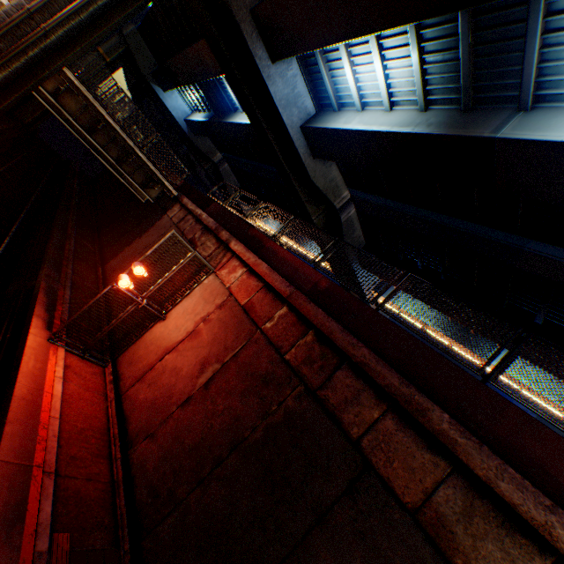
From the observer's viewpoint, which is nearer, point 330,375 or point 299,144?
point 330,375

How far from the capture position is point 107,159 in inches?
683

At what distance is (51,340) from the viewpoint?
8.39m

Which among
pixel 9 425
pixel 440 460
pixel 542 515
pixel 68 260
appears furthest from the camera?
pixel 68 260

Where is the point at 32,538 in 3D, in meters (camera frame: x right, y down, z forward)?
(-4.11, 4.21, 4.64)

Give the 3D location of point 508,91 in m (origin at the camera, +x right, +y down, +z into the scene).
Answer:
(7.11, -6.00, 8.88)

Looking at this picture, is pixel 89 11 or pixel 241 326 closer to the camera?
pixel 241 326

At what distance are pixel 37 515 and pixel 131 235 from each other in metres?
14.9

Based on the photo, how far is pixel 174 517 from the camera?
5688 mm

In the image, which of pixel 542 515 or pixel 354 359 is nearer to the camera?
pixel 542 515

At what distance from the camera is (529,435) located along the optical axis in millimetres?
4152

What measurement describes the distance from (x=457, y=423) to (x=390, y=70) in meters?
12.8

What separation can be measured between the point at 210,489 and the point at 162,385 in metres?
3.36

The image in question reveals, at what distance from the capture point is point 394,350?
229 inches

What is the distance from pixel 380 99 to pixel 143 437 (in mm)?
15613

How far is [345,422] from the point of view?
523cm

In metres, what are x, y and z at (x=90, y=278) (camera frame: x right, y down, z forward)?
(-9.56, -0.20, 14.07)

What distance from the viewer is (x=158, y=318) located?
10.1m

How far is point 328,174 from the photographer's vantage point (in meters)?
18.7

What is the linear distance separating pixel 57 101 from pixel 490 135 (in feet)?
62.5

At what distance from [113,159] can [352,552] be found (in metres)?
19.7

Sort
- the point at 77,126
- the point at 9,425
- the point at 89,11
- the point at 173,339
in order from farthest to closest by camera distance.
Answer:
the point at 77,126, the point at 89,11, the point at 173,339, the point at 9,425

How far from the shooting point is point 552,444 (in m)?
3.99
